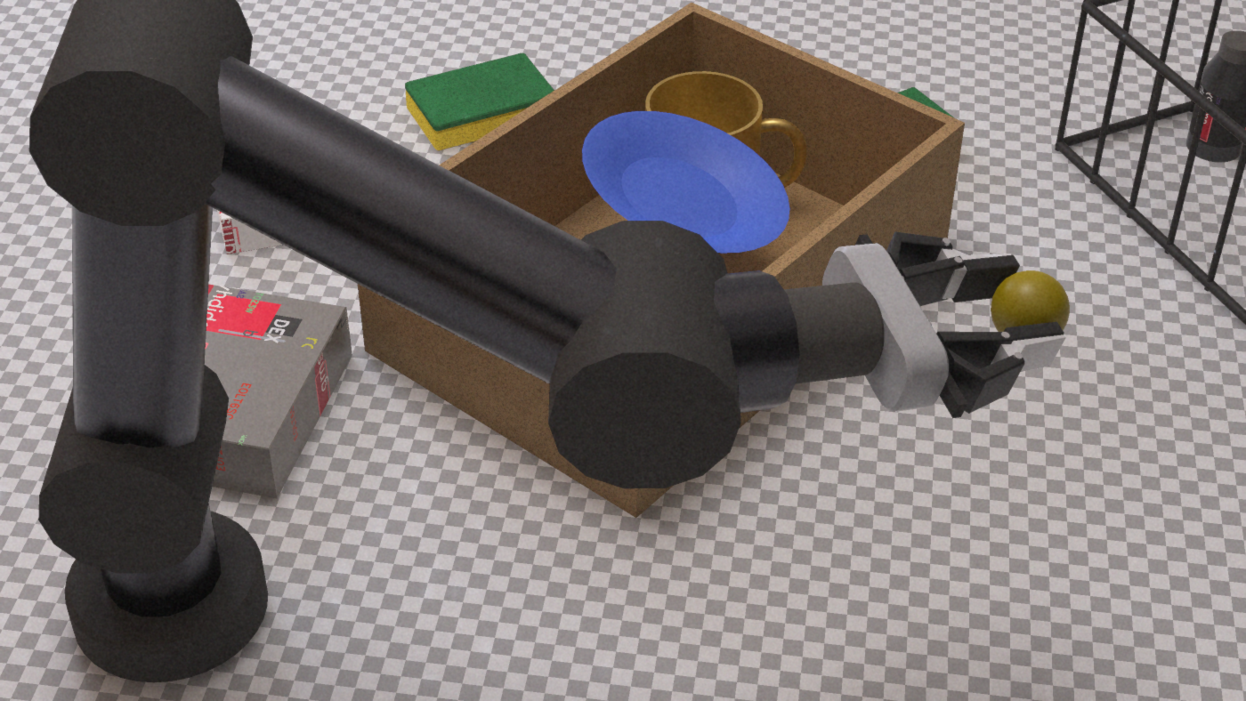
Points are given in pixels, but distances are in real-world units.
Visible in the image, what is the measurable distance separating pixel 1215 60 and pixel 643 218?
20.59 inches

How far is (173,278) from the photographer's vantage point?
3.315 ft

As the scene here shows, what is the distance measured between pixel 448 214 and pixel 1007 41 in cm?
93.0

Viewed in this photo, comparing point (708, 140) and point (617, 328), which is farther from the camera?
point (708, 140)

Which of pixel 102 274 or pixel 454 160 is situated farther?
pixel 454 160

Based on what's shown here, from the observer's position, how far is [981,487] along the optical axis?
4.315 ft

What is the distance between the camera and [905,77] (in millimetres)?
1689

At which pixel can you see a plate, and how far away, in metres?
(686, 179), 1.418 metres

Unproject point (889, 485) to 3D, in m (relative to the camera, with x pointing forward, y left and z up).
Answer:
(1.316, -0.182, -0.092)

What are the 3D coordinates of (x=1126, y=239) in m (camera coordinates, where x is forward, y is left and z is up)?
(1.520, -0.398, 0.088)

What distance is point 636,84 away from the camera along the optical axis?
5.005 feet

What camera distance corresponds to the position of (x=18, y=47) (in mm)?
1717

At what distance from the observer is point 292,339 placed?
1353mm

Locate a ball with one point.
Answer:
(1029, 301)

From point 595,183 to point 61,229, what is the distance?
1.503 feet

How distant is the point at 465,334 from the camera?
0.958 m

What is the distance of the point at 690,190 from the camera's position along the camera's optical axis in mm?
1409

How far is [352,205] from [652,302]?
15.3 centimetres

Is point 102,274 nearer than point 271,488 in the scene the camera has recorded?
Yes
